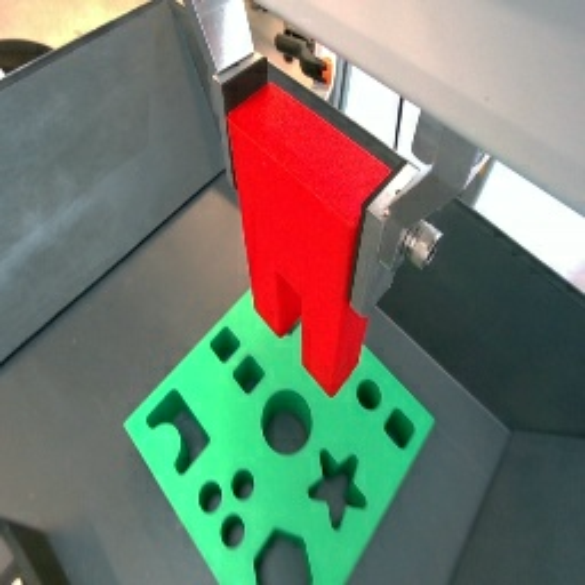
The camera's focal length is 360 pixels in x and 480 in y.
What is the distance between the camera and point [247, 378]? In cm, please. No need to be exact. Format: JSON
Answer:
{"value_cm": 42}
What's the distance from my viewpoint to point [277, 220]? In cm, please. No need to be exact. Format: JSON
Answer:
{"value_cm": 14}
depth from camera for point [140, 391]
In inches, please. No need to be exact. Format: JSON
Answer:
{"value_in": 17}
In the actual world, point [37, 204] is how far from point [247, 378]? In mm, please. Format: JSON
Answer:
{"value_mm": 318}
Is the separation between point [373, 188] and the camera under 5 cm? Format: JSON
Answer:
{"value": false}
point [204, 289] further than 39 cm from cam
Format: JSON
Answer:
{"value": true}
